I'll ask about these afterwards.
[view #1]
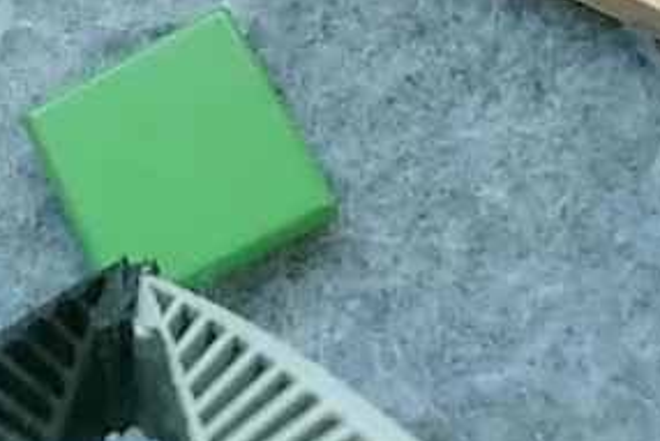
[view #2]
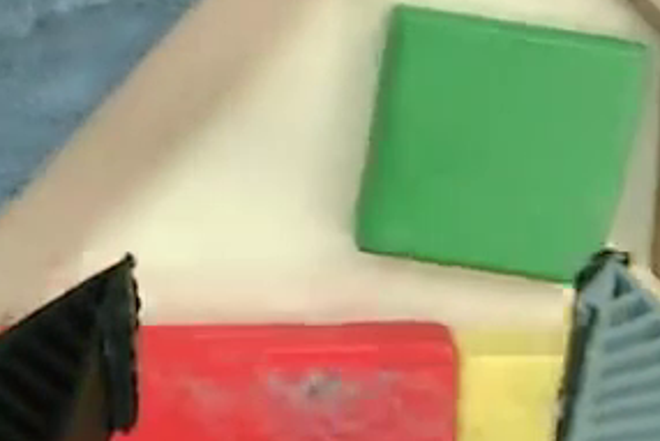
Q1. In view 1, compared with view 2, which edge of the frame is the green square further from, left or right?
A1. right

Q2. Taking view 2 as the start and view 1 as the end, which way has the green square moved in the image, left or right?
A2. left

